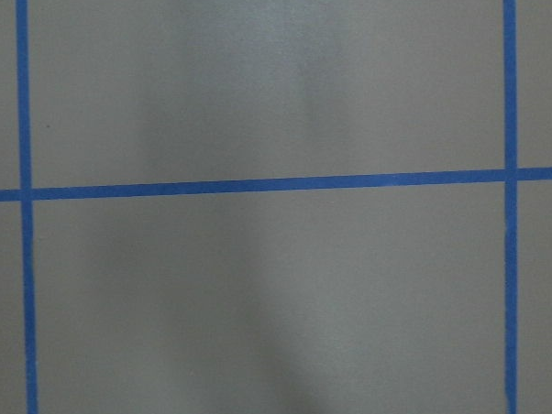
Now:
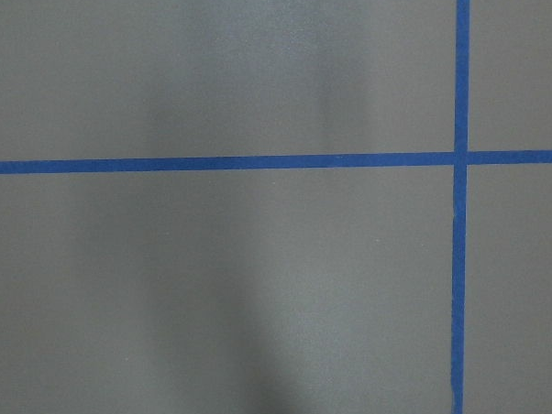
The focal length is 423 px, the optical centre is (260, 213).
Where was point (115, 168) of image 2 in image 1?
[182, 188]
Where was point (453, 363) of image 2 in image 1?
[507, 371]
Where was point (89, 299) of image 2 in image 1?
[157, 312]
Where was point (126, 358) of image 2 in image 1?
[192, 369]
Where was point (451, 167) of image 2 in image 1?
[502, 183]
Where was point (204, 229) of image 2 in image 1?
[266, 244]
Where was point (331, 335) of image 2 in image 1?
[389, 345]
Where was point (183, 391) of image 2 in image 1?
[247, 400]
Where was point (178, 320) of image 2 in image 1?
[242, 331]
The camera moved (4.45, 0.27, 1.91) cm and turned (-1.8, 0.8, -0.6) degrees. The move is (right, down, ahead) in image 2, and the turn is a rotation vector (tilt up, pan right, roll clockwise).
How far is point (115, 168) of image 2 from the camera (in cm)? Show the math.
Match in image 1: (182, 188)
Lens distortion: small
Corrected for the turn = (182, 188) rotated by (1.8, -0.8, 0.6) degrees = (176, 174)
Parallax in x = 176 - 115 = 61 px
Pixels from centre = 176 - 260 = -84 px
Depth = (focal length · move right - pixels from centre · move ahead) / parallax = (423 · 4.45 - (-84) · 1.91) / 61 = (1882.35 - (-160.44)) / 61 = 2042.79 / 61 = 33.5 cm
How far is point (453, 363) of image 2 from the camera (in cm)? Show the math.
Match in image 1: (507, 371)
Lens distortion: small
Corrected for the turn = (507, 371) rotated by (1.8, -0.8, 0.6) degrees = (495, 357)
Parallax in x = 495 - 453 = 42 px
Pixels from centre = 495 - 260 = 235 px
Depth = (focal length · move right - pixels from centre · move ahead) / parallax = (423 · 4.45 - 235 · 1.91) / 42 = (1882.35 - 448.85) / 42 = 1433.5 / 42 = 34.1 cm
